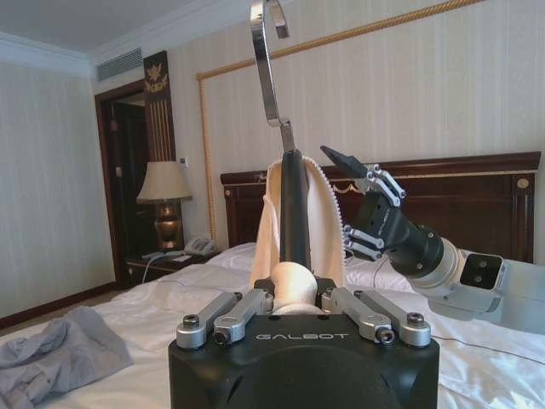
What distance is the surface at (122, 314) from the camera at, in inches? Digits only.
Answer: 59.2
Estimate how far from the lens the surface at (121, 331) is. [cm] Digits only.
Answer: 132.7
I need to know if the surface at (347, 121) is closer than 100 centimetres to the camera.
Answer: no
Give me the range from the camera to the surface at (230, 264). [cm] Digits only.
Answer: 212.9
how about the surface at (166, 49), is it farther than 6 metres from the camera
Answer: no
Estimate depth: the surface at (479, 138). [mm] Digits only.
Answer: 1727
